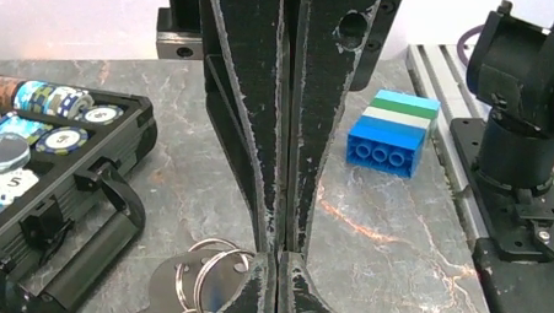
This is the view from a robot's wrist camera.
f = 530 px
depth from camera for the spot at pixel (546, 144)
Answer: Maybe 41.6 cm.
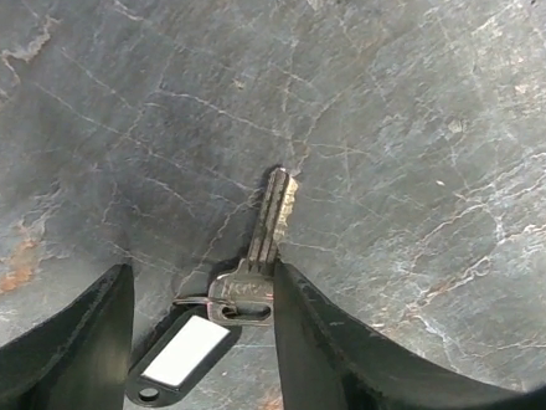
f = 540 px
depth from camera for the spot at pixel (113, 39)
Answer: Maybe 11.4 cm.
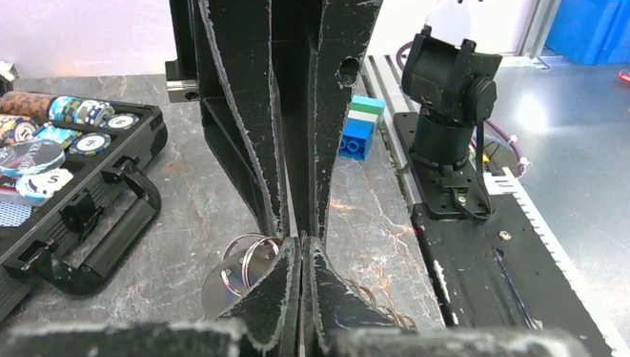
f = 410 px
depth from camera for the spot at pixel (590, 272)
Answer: Maybe 37.2 cm.
